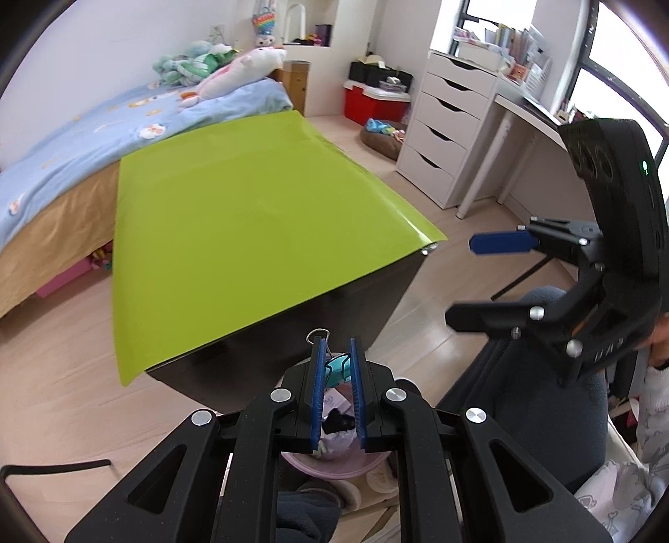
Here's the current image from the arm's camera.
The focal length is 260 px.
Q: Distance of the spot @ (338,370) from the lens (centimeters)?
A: 13.0 centimetres.
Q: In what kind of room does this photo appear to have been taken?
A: The photo appears to have been taken in a bedroom.
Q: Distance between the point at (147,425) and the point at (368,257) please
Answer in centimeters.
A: 64.7 centimetres.
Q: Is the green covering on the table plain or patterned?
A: Plain
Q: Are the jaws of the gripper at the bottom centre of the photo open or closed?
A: The jaws are open, with a gap between them.
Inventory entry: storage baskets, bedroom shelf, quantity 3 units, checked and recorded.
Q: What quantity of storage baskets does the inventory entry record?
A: The inventory entry records a quantity of 3 units.
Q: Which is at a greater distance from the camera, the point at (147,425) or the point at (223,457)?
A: The point at (147,425).
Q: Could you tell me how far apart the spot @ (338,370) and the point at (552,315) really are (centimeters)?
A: 10.8 centimetres.
